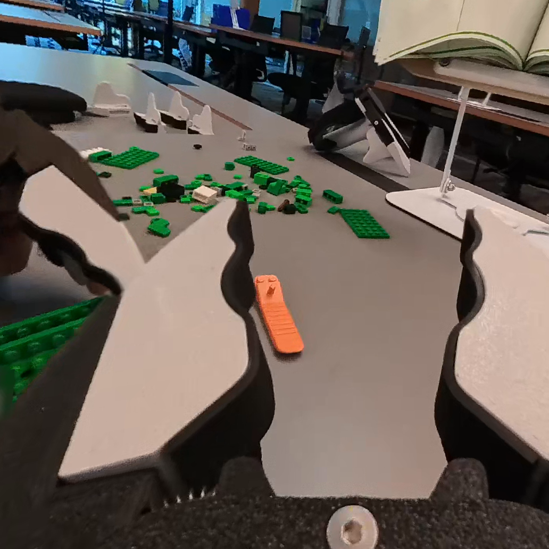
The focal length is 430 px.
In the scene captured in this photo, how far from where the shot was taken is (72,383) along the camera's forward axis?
0.080 m

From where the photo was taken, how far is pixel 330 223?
42.2 centimetres

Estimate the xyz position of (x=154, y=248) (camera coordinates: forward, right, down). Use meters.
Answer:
(0.344, -0.085, -0.022)

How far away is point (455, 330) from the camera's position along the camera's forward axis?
0.257 feet

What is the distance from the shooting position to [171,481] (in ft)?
0.227

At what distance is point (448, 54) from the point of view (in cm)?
38.7

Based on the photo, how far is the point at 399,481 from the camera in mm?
184

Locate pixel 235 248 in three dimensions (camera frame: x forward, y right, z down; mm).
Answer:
(106, -8, -7)

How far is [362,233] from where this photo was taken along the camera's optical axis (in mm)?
399

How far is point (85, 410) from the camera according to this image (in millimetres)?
75

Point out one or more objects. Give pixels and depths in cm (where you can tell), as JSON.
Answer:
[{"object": "lego build", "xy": [28, 340], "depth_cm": 20.5}, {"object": "loose bricks", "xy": [233, 188]}, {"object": "orange brick separator", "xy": [278, 313], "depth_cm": 27.4}]

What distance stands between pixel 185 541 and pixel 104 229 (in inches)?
7.56
